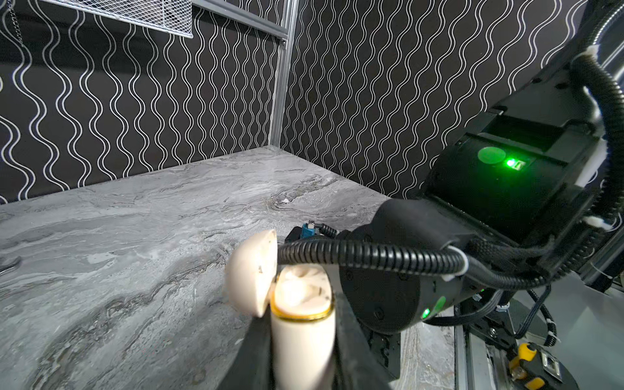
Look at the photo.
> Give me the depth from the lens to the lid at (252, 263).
7.6 centimetres from the camera.
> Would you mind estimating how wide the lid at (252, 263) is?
That'd be about 1.8 centimetres.
